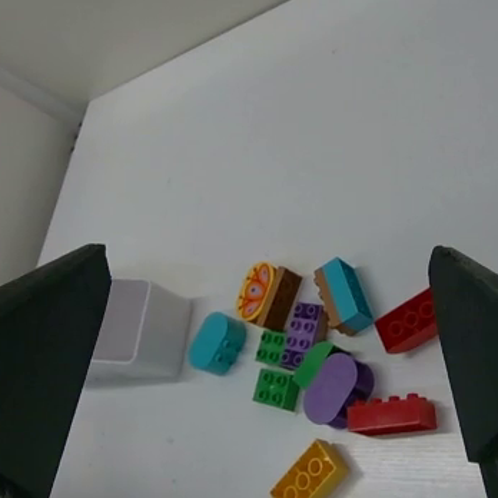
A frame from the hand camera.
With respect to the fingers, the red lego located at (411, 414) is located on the right.
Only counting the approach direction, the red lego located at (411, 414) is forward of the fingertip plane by 2.5 inches.
